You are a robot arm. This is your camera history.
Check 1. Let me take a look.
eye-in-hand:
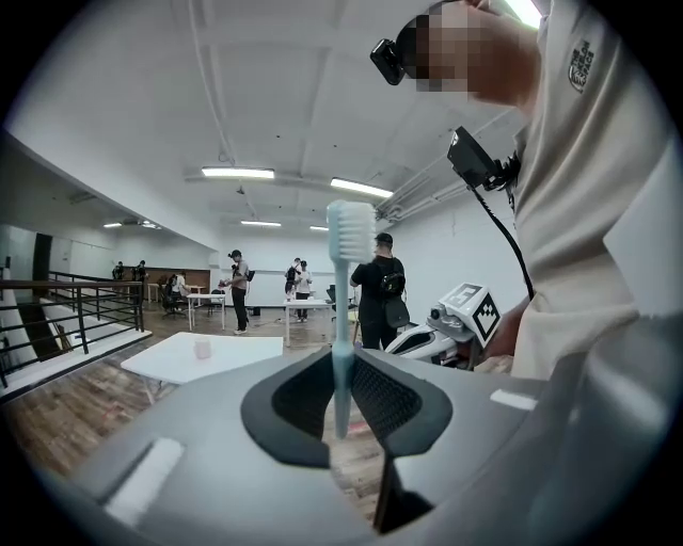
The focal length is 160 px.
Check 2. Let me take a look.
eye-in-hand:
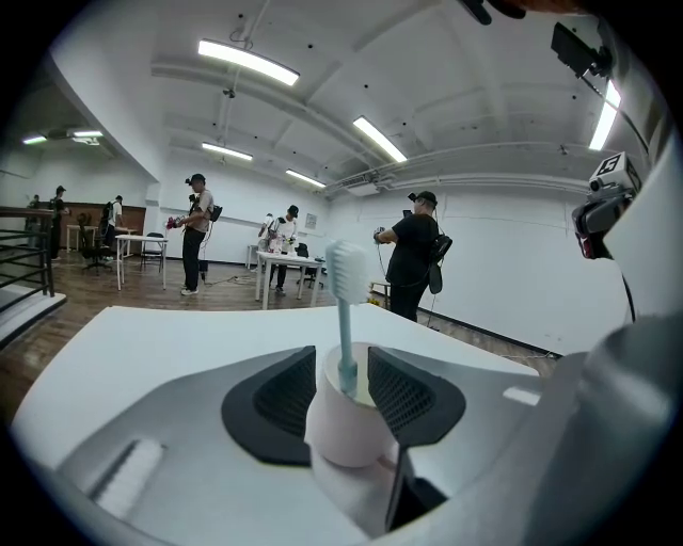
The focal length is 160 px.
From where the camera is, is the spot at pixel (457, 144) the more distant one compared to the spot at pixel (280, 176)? No.
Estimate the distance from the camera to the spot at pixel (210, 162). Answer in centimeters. 332 centimetres.
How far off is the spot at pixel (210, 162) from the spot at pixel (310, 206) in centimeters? 356 centimetres.
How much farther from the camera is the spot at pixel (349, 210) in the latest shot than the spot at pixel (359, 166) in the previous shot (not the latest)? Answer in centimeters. 214 centimetres.
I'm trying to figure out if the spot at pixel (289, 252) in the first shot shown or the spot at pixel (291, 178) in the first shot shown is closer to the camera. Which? The spot at pixel (291, 178) in the first shot shown.
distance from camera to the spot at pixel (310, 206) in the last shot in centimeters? 569 centimetres.
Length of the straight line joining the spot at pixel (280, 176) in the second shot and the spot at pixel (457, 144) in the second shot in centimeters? 482 centimetres.
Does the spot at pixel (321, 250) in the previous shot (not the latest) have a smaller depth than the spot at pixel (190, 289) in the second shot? No.
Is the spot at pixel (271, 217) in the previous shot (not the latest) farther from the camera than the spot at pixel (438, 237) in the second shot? Yes.
